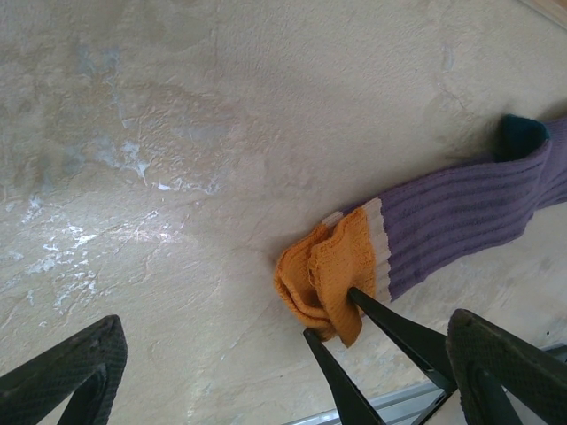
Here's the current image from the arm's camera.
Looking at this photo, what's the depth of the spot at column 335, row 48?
About 15.6 cm.
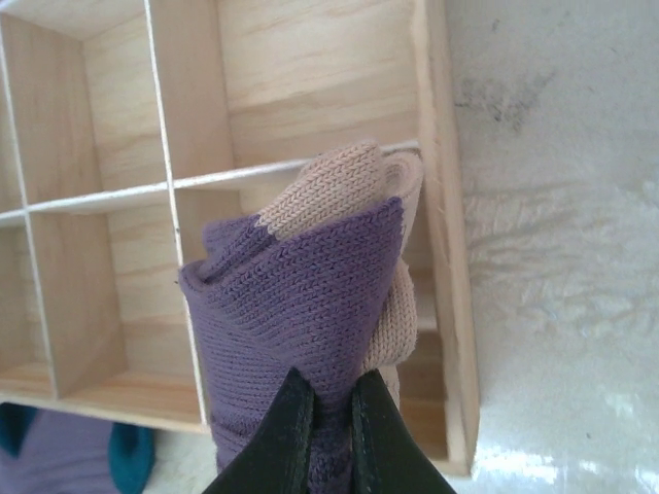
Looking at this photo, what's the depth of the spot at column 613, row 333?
About 15.3 cm.
